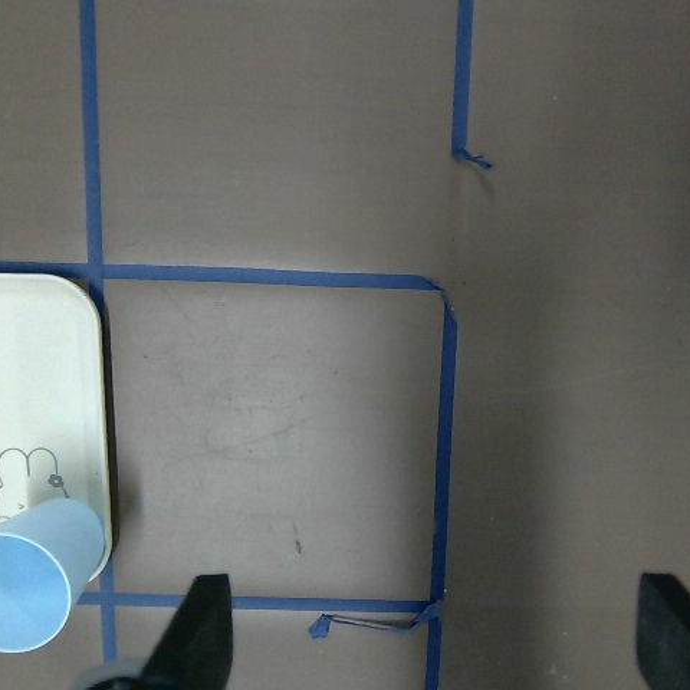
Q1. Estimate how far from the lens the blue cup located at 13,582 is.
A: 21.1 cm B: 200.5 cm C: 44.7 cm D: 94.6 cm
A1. C

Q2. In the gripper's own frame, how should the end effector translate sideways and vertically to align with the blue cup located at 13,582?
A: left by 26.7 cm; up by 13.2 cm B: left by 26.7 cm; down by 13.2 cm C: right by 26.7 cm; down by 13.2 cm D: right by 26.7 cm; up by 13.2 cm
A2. B

